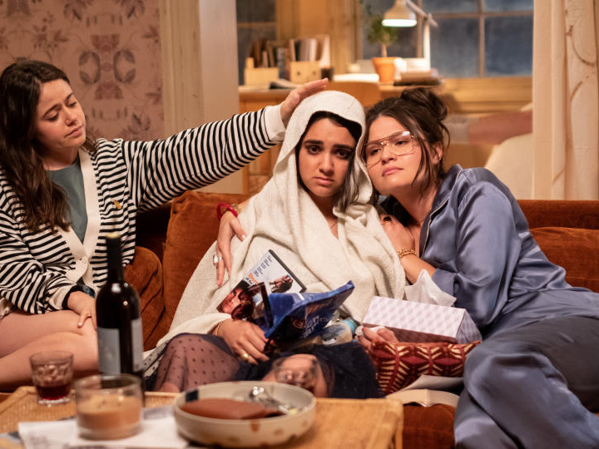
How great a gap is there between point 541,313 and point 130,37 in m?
1.97

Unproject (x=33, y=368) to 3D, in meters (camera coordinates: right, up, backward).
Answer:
(-0.50, -0.27, -1.44)

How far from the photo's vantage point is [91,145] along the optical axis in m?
2.44

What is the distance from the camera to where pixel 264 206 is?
2324mm

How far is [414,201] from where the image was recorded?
224cm

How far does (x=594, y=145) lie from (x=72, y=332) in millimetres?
1926

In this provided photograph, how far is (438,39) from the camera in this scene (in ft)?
21.2

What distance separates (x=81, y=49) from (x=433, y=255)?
180 cm

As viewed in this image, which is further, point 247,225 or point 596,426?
point 247,225

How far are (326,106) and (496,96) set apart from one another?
4.48 metres

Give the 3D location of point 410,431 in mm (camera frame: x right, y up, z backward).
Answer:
(254, -473, -1778)

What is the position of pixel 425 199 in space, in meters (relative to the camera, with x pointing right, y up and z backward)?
(0.36, 0.07, -2.24)

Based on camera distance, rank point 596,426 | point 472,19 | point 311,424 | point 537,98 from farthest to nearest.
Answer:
point 472,19 → point 537,98 → point 596,426 → point 311,424

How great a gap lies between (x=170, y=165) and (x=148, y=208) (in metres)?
0.18

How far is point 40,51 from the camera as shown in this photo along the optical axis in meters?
3.16

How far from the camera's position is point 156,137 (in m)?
3.16

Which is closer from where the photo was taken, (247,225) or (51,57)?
(247,225)

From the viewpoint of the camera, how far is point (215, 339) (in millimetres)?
1900

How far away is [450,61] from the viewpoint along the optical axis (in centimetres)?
646

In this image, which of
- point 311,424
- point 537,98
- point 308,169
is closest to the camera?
point 311,424

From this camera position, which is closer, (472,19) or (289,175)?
(289,175)

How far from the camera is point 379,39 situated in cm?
651

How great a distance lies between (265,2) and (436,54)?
1.60 metres
